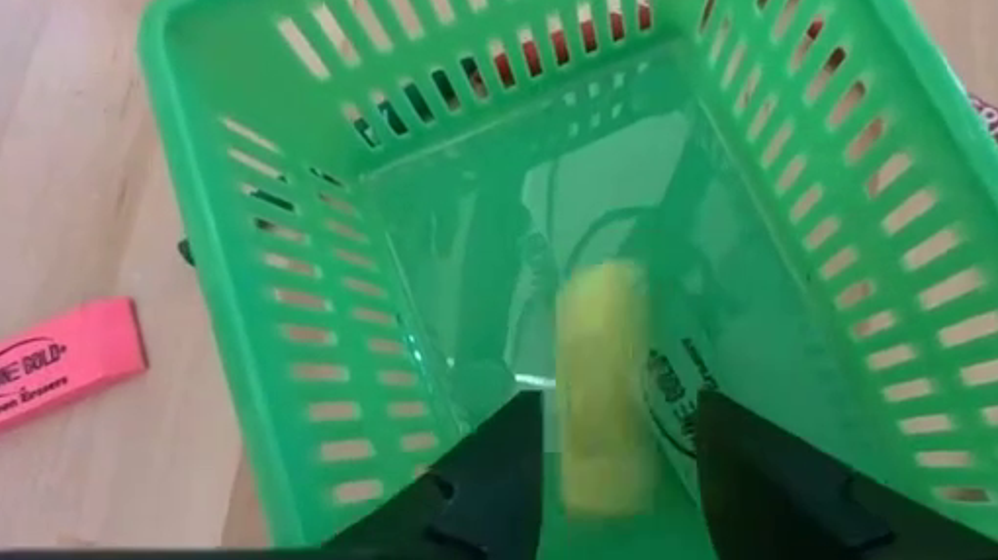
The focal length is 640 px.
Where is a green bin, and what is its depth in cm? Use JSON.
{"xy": [591, 245], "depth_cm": 14.7}
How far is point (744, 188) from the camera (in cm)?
14.4
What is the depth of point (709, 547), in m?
0.132
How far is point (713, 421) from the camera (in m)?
0.096
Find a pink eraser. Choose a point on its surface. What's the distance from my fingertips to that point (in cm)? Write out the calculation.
Where the fingertips would meet: pixel (626, 417), depth ≈ 10.9 cm
Pink eraser: pixel (38, 369), depth ≈ 15.3 cm
Forward = object depth - fingertip depth = 15.3 - 10.9 = 4.4 cm
Right of the fingertips ≈ -13.9 cm
Down from the fingertips ≈ -0.4 cm
Total distance = √(forward² + right² + down²) = √(4.4² + (-13.9)² + (-0.4)²) = 14.6 cm
